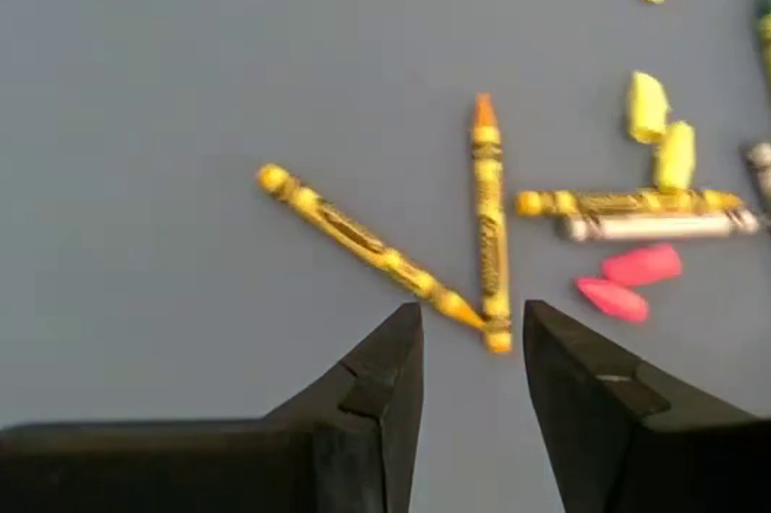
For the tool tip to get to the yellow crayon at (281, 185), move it six centimetres to the left, two centimetres up and five centimetres forward.
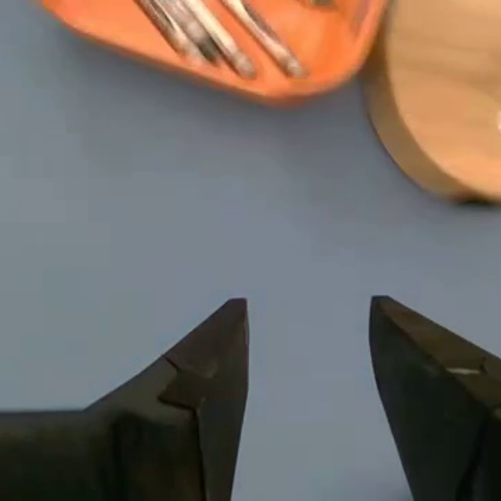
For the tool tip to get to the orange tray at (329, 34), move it two centimetres to the right, eight centimetres up and sixteen centimetres forward.
